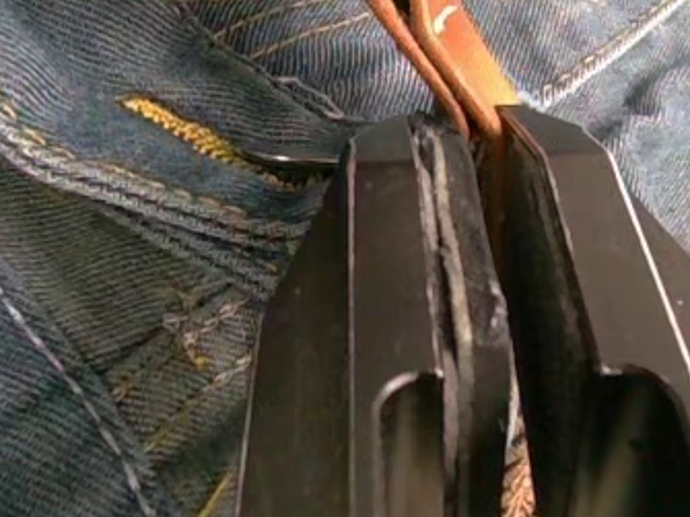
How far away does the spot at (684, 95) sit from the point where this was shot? about 5.8in
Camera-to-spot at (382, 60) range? about 4.7in
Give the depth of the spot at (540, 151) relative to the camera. about 3.0in
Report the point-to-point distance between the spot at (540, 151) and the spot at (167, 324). about 1.9in
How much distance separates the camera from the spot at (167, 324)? about 3.8in
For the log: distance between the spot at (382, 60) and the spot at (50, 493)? about 2.8in
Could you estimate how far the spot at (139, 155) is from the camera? about 3.8in
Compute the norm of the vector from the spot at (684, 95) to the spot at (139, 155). about 4.1in
